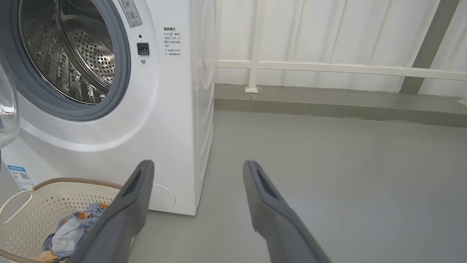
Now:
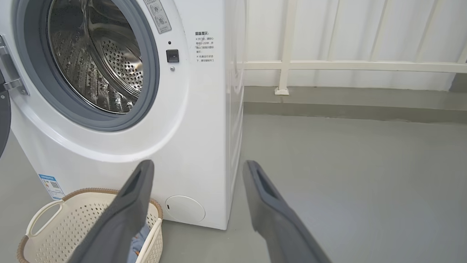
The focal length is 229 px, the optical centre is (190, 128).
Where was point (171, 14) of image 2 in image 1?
[142, 10]
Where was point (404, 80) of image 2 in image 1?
[360, 82]
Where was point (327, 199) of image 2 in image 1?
[287, 187]
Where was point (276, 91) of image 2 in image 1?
[246, 89]
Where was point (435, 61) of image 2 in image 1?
[387, 65]
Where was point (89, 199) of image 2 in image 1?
[60, 189]
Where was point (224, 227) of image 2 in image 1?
[193, 212]
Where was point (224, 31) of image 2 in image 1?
[190, 28]
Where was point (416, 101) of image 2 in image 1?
[370, 101]
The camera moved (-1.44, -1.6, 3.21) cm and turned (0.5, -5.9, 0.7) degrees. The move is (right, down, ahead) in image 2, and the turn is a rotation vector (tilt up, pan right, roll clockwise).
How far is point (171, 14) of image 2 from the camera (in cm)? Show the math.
Same point in image 1: (142, 10)
Lens distortion: small
Without the rotation = (142, 10) rotated by (-0.5, 5.9, -0.7) degrees = (165, 15)
Shift in x = 165 − 171 = -6 px, too small to triangulate
Depth ≈ 35.4 cm
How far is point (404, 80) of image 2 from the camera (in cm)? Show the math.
Same point in image 1: (360, 82)
Lens distortion: too large to triangulate
Depth ≈ 106.3 cm
